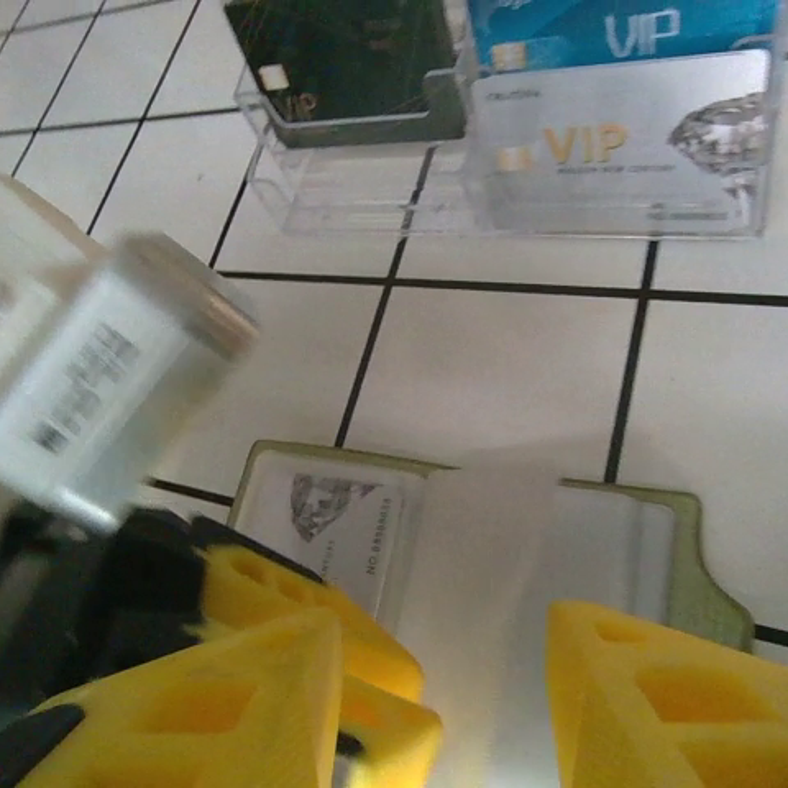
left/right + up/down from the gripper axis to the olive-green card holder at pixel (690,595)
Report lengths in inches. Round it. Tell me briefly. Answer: Shift 3 inches to the right and 2 inches down.
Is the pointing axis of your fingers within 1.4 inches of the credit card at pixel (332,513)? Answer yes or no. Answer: No.
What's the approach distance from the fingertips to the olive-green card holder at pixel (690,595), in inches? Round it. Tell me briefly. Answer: Around 3 inches to go.
